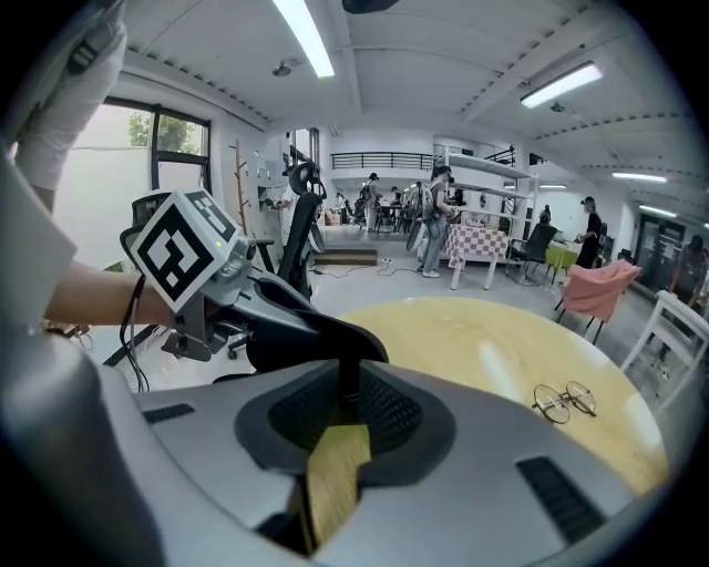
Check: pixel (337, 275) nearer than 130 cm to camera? no
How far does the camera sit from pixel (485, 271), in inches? 95.7 in
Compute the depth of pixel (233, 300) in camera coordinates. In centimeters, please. 11.9 cm
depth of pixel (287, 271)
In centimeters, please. 80.6 cm
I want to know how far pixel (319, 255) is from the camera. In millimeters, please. 3095 mm
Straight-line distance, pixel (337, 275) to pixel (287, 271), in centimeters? 172.4 cm
